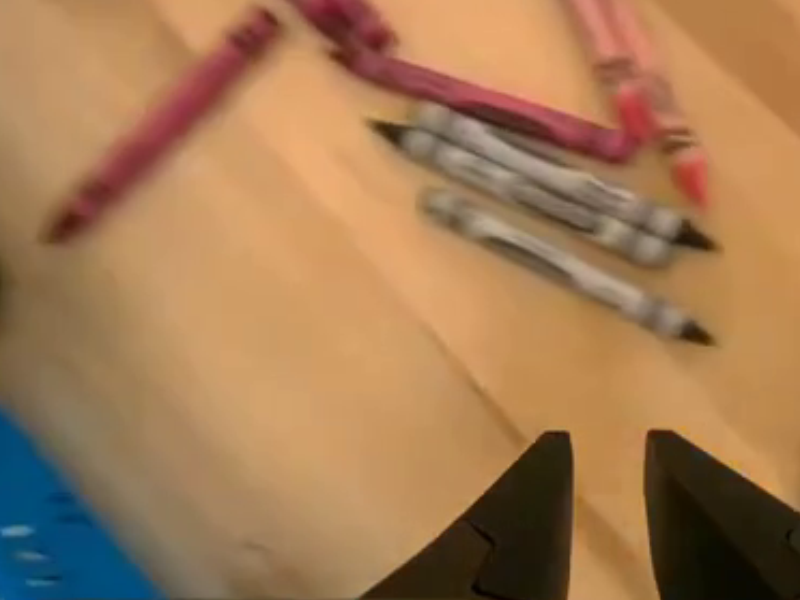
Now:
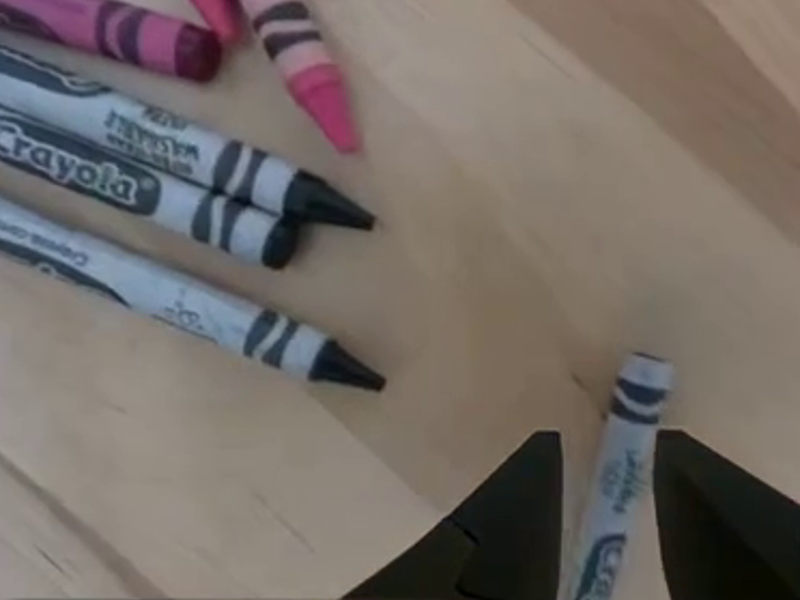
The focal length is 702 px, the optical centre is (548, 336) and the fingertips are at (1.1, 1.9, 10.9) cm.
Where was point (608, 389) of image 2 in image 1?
out of view
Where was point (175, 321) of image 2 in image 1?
[602, 298]
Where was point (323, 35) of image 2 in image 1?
[699, 143]
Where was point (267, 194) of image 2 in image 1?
[661, 227]
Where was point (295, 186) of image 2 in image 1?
[679, 224]
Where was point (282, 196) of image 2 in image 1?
[672, 229]
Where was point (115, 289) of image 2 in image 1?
[573, 276]
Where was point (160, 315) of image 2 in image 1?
[594, 294]
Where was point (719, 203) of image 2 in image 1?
out of view
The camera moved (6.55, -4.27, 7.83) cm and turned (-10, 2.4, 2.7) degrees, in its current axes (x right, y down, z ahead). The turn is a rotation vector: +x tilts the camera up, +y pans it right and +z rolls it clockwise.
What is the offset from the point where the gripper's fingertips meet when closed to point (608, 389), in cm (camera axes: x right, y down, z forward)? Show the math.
In image 1: out of view, so can't triangulate
Depth by eye ≈ 12.1 cm
Right of the camera = (x - centre x) · depth / focal length = (608 - 548) · 12.1 / 702 = 1.0 cm
Down from the camera = (y - centre y) · depth / focal length = (389 - 336) · 12.1 / 702 = 0.9 cm
From the fingertips = (right, down, depth) - fingertips = (1.0, 0.9, 12.1) - (1.1, 1.9, 10.9) = (-0.1, -1.0, 1.2) cm
Is that point where the fingertips would close? maybe
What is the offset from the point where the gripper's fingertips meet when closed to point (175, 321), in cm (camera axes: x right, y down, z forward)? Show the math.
In image 1: (602, 298)
Lens distortion: small
Without the rotation = (602, 298) rotated by (10, -2.4, -2.7) degrees = (569, 171)
Disparity in x = 569 - 175 = 394 px
Pixels from centre = 569 - 548 = 21 px
Depth = (focal length · move right - pixels from centre · move ahead) / disparity = (702 · 6.55 - 21 · 7.83) / 394 = (4598.1 - 164.43) / 394 = 4433.67 / 394 = 11.3 cm
Right of the camera = (x - centre x) · depth / focal length = (175 - 548) · 11.3 / 702 = -6.0 cm
Down from the camera = (y - centre y) · depth / focal length = (321 - 336) · 11.3 / 702 = -0.2 cm
From the fingertips = (right, down, depth) - fingertips = (-6.0, -0.2, 11.3) - (1.1, 1.9, 10.9) = (-7.1, -2.1, 0.4) cm
Is that point where the fingertips would close? no
